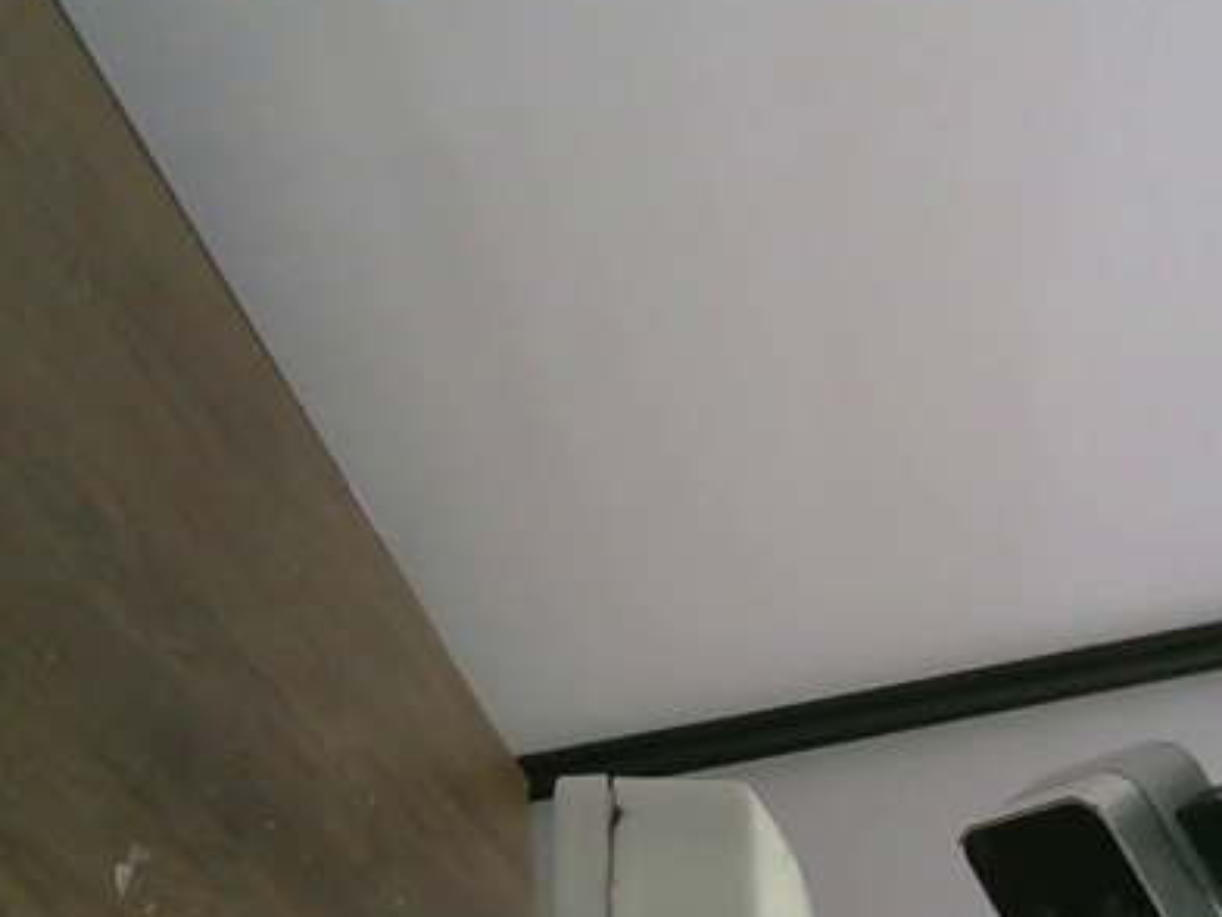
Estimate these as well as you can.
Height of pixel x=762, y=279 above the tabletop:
24.4 centimeters
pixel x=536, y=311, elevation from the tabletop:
12.5 centimeters
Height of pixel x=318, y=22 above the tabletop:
7.8 centimeters
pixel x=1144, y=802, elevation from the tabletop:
26.3 centimeters
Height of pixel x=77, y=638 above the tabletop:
0.0 centimeters
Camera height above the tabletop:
21.1 centimeters
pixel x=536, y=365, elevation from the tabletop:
11.5 centimeters
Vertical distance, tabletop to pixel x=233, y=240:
0.0 centimeters
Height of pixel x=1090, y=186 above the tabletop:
41.7 centimeters
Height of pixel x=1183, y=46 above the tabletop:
45.5 centimeters
